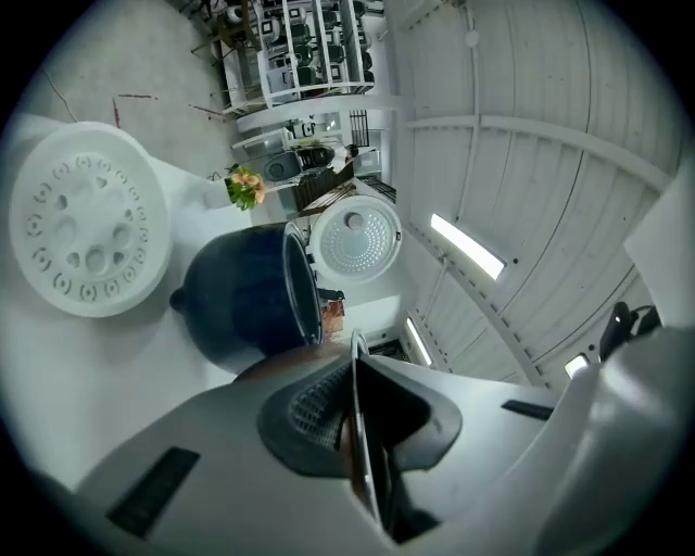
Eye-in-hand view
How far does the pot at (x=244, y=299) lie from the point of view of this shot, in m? 0.18 m.
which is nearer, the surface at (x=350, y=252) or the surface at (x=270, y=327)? The surface at (x=270, y=327).
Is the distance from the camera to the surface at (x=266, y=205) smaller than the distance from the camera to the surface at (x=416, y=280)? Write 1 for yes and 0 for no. 1
